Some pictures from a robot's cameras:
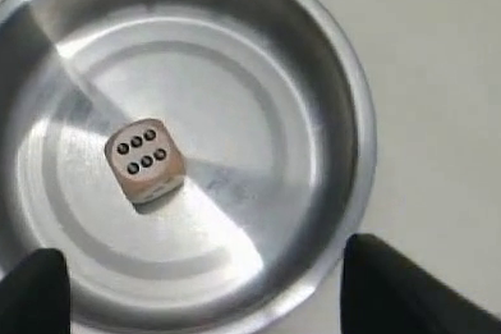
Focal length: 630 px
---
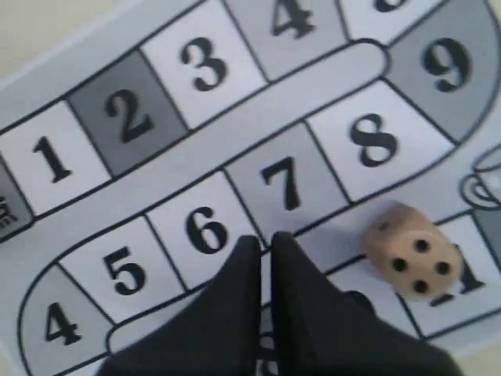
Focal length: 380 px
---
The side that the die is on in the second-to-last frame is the left.
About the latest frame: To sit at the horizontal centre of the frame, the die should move left.
